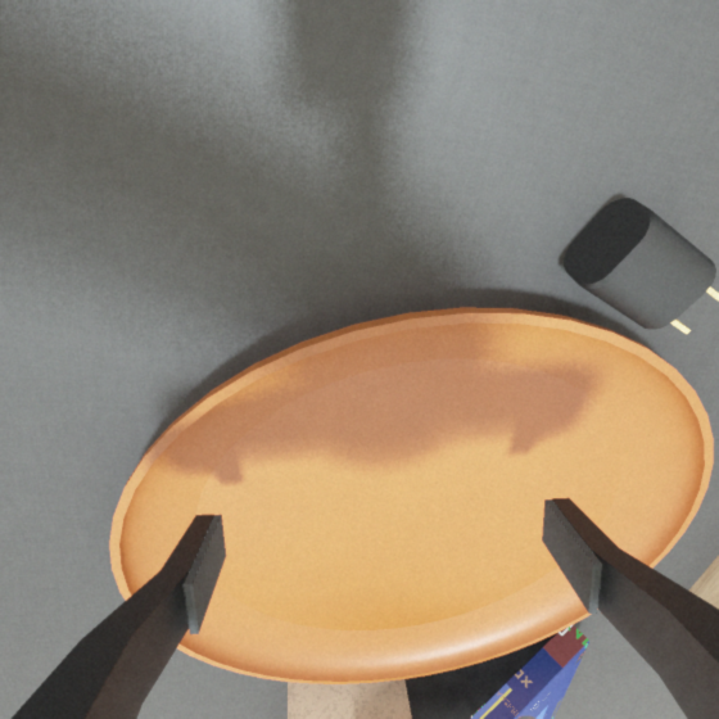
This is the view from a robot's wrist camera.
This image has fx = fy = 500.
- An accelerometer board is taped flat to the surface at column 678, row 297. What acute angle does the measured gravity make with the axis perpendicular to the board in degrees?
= 0
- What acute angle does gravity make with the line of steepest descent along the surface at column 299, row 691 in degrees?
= 0
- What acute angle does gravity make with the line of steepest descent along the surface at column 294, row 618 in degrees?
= 89
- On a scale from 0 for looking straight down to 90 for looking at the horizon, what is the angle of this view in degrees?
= 38
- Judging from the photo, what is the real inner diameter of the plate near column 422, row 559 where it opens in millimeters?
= 232
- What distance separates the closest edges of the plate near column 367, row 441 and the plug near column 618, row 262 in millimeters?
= 5
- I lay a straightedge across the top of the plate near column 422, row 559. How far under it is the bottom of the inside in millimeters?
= 15
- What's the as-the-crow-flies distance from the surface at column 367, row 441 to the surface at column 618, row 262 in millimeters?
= 100
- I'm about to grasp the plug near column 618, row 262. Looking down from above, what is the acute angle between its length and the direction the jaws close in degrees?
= 34
